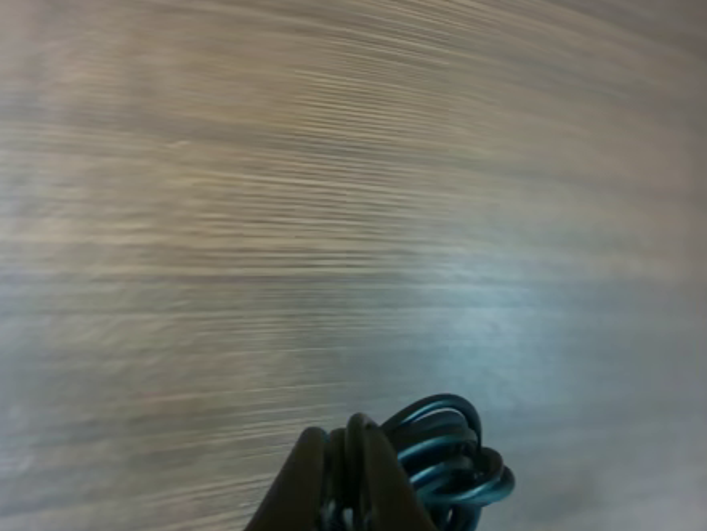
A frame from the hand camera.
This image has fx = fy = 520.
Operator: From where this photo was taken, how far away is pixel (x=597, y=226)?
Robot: Maybe 294 mm.
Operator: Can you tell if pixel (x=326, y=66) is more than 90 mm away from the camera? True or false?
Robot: True.
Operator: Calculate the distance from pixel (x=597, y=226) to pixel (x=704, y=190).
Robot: Approximately 107 mm.
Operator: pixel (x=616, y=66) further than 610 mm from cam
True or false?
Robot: False.
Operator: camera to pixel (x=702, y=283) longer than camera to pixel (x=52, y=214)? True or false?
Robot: True.
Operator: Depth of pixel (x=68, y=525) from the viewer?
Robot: Pixel (x=68, y=525) sits about 174 mm away.
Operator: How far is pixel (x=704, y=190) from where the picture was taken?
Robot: About 340 mm from the camera.
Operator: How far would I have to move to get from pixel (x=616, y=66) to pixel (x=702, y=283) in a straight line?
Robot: About 148 mm, straight-line.
